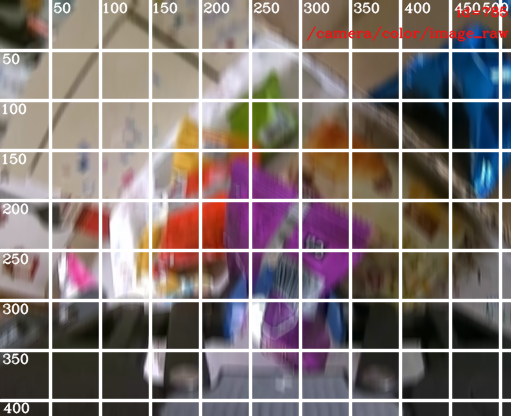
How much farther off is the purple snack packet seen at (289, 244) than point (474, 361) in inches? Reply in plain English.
Roughly 2.6 inches farther from the camera.
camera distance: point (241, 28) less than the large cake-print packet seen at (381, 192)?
No.
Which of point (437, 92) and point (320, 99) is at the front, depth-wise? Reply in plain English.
It looks like point (437, 92) is nearer.
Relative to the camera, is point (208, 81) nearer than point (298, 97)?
No.
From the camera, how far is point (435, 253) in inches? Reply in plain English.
5.1 inches.
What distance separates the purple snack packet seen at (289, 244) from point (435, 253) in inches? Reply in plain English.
approx 2.7 inches
